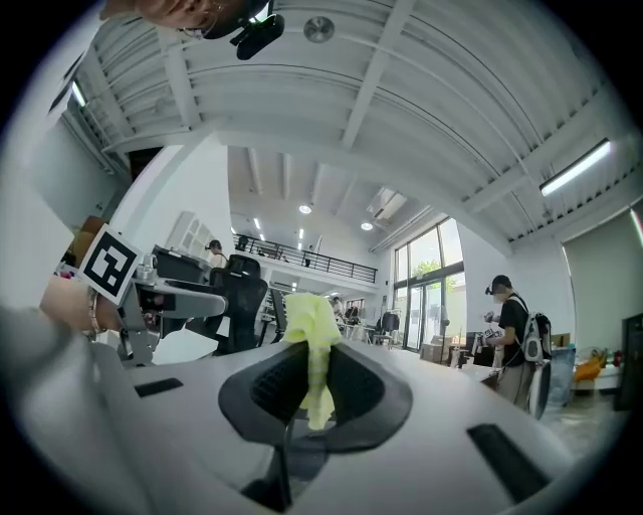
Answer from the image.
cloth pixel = column 308, row 328
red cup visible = no
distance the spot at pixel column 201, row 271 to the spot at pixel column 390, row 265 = 6.77m
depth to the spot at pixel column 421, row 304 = 4.63m
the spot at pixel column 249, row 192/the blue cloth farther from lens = blue cloth not visible
